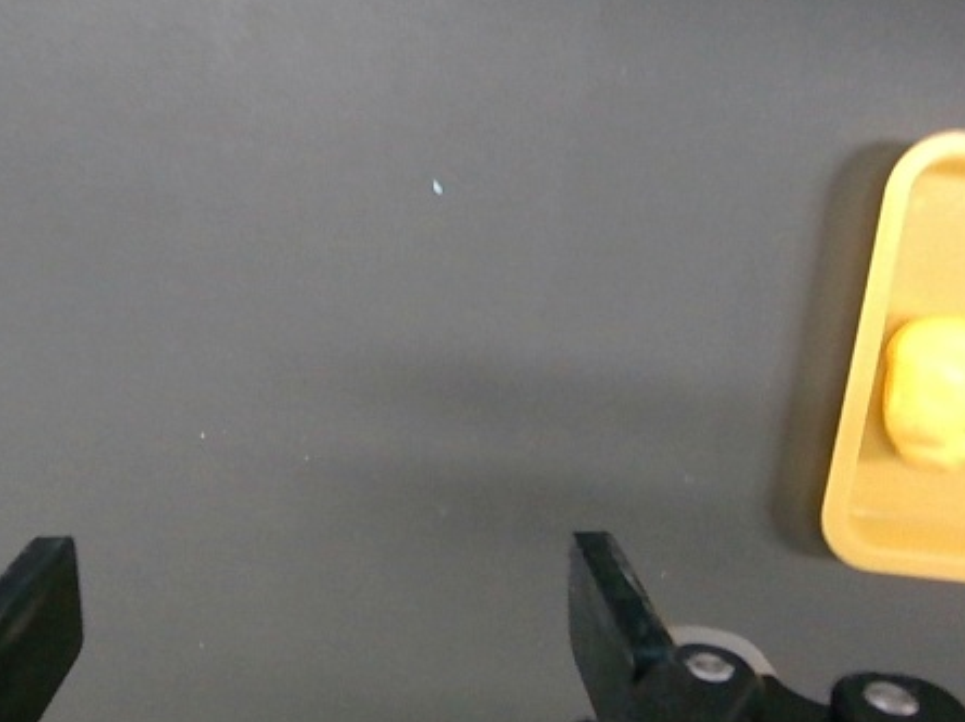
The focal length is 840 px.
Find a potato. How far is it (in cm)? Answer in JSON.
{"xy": [948, 387], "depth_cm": 46.7}
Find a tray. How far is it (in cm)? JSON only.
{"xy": [861, 532], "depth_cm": 51.1}
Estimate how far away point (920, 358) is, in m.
0.475
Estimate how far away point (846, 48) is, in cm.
48.6
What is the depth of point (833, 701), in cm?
10.3
